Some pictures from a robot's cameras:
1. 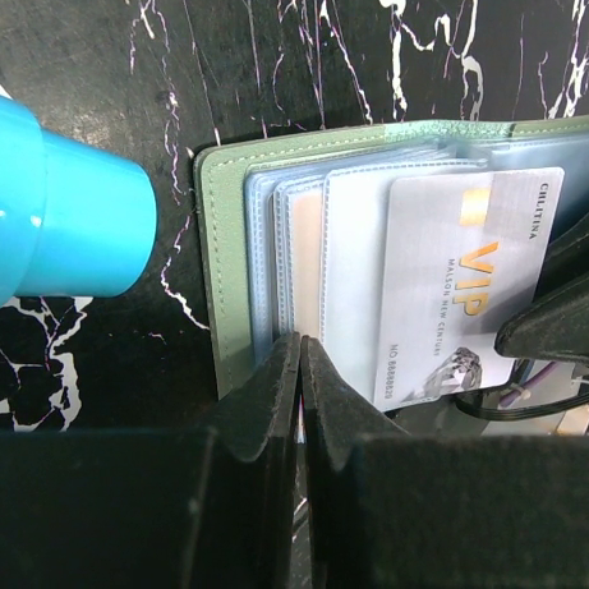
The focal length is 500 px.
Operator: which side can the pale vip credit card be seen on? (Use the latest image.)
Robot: right
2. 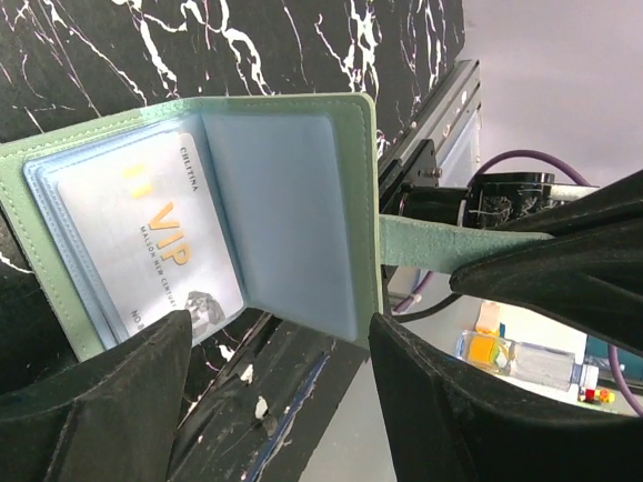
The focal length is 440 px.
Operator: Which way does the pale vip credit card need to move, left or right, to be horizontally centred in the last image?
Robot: right
